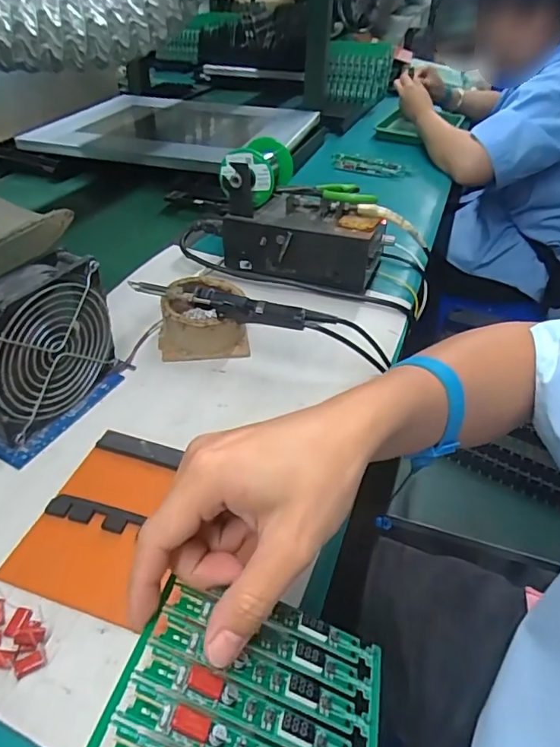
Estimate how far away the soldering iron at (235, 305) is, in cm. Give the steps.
Opposite edges: (130, 282), (316, 328)
Physical span parallel to the image plane ~ 18.3 cm
Apparent span = sqrt((316 - 130)**2 + (328 - 282)**2) = 192 px
Focal length ~ 510 px
Depth = focal length * physical span / apparent span = 510 * 18.3 / 192 = 48.6 cm
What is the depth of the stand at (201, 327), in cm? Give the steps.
Opposite edges: (158, 339), (248, 339)
Physical span parallel to the image plane ~ 9.3 cm
Apparent span = 248 - 158 = 90 px
Depth = focal length * physical span / apparent span = 510 * 9.3 / 90 = 52.7 cm
